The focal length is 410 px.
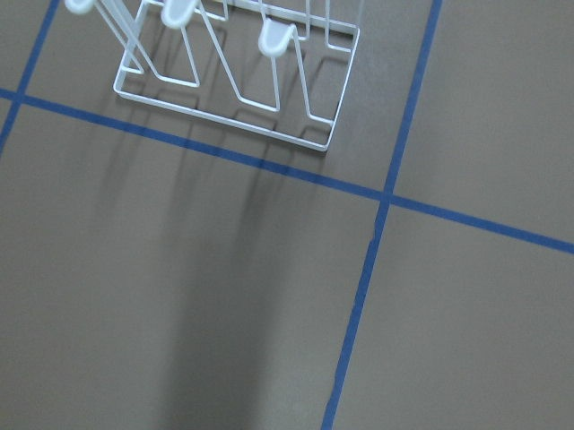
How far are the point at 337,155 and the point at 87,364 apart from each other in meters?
0.322

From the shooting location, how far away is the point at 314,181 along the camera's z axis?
420 mm

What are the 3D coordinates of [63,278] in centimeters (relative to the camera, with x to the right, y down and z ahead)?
(-22.5, 6.5, 41.5)

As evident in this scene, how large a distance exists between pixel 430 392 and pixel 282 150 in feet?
0.905

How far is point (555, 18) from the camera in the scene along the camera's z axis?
17.04 inches

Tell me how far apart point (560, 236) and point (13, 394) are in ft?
1.826

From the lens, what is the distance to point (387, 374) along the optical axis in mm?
395

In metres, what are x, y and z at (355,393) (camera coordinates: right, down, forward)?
(0.064, 0.171, 0.394)

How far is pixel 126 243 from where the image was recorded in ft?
1.369

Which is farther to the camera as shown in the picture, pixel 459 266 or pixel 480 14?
pixel 480 14

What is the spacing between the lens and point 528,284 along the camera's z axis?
402 mm

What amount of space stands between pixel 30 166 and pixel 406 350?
423mm

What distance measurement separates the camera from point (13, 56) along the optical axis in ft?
1.460

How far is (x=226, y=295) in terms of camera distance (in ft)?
1.339

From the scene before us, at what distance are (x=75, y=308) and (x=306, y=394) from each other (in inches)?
9.50

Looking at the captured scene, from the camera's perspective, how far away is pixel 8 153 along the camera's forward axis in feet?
1.418

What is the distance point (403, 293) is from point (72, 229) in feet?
1.106

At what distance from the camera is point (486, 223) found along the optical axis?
40.9 cm

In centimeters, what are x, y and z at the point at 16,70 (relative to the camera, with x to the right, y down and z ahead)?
(-29.1, -15.4, 44.3)

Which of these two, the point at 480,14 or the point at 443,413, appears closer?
the point at 443,413
